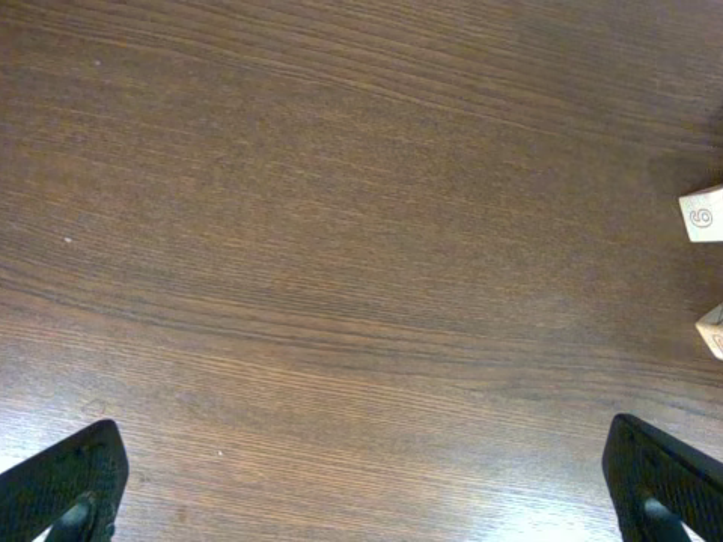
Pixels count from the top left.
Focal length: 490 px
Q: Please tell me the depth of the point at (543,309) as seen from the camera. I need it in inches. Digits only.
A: 12.3
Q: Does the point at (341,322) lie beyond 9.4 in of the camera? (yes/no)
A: yes
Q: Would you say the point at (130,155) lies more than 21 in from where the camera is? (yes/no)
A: no
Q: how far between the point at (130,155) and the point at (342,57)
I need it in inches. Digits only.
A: 5.7
